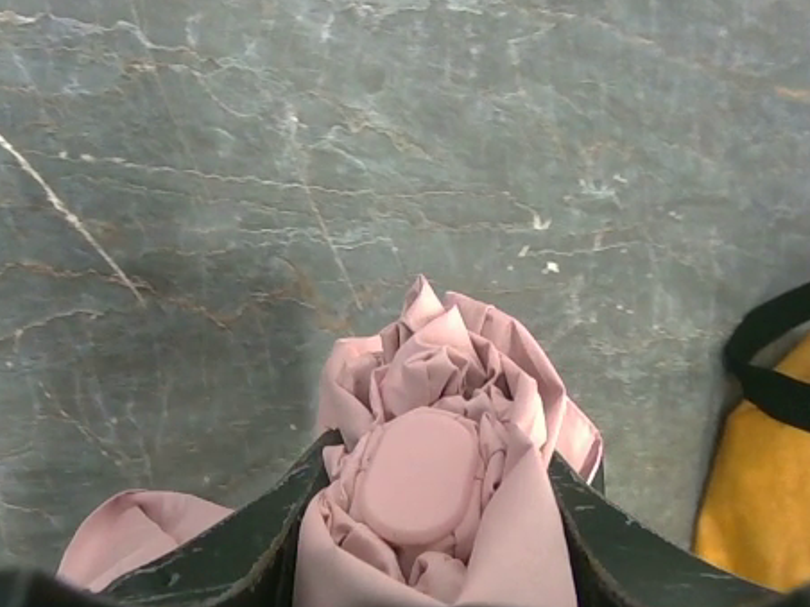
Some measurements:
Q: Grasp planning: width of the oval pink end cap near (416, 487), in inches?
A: approximately 0.6 inches
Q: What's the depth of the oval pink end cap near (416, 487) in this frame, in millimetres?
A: approximately 101 millimetres
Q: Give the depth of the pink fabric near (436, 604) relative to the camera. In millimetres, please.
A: approximately 82 millimetres
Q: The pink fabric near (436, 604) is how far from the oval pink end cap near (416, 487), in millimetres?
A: approximately 22 millimetres
